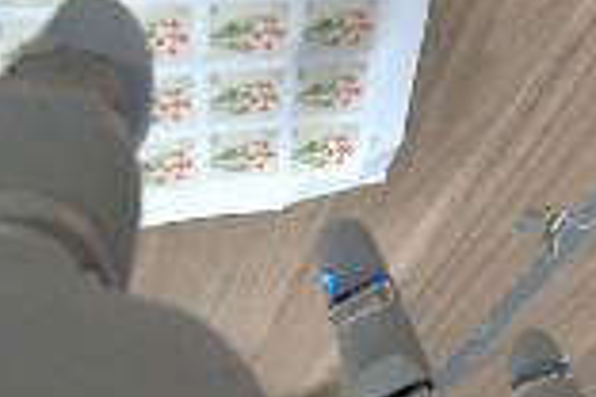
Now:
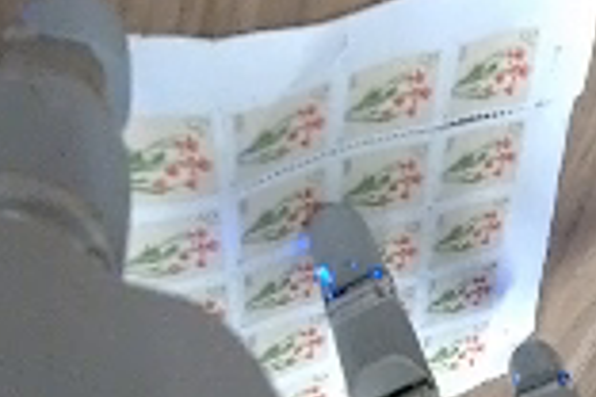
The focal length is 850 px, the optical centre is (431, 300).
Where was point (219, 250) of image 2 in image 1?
out of view
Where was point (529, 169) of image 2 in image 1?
out of view
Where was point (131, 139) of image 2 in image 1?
out of view
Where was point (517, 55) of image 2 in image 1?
out of view
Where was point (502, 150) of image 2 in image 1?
out of view
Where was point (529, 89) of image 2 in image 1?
out of view
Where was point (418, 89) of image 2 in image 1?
out of view
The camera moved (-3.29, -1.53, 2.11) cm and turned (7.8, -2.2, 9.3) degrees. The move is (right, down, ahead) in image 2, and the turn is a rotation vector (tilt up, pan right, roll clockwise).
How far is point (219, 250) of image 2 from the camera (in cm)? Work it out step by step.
Match in image 1: out of view, so can't triangulate
Estimated depth ≈ 17.8 cm
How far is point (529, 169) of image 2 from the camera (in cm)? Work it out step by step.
Match in image 1: out of view, so can't triangulate
Estimated depth ≈ 20.6 cm
